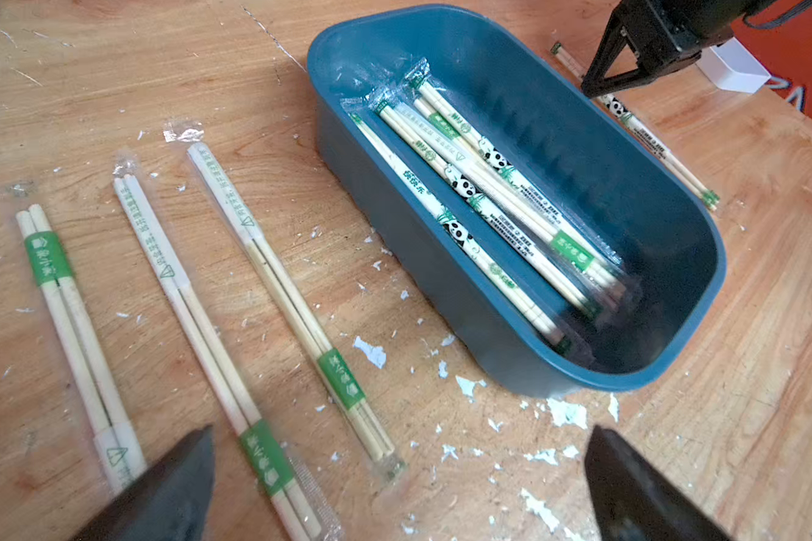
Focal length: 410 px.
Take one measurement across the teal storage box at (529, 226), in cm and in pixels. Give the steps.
True size ≈ 24.0 cm
Endpoints: (319, 34), (674, 360)
Size in pixels = √((674 − 319)² + (360 − 34)²) = 482 px
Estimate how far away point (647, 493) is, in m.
0.071
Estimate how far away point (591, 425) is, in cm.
22.2
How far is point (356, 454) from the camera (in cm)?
18.6
